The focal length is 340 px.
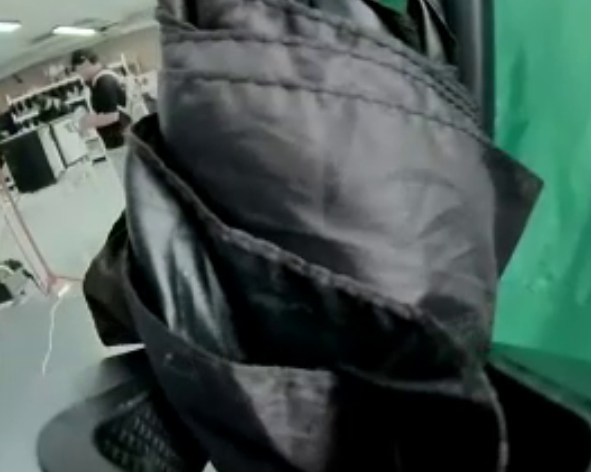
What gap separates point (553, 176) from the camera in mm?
174

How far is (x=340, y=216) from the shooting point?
0.240 ft

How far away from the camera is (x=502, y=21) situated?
163mm

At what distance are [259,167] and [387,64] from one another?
0.128ft

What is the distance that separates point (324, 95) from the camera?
0.07 metres

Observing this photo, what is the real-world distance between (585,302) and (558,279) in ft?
0.08

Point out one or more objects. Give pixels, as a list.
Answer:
- umbrella (326, 288)

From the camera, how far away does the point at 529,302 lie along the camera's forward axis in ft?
0.70

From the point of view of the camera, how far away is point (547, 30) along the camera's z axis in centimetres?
14.6

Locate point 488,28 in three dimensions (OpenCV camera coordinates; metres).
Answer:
(0.066, -0.070, 0.091)

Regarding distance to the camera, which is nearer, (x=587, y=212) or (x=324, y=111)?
(x=324, y=111)

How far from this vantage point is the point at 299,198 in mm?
73

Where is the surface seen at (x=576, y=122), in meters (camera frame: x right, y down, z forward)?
(0.160, -0.061, 0.148)

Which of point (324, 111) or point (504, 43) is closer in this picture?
point (324, 111)

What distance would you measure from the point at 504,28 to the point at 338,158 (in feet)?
0.62

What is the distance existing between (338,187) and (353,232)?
1.0cm

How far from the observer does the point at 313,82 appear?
0.226ft

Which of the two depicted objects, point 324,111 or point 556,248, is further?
point 556,248
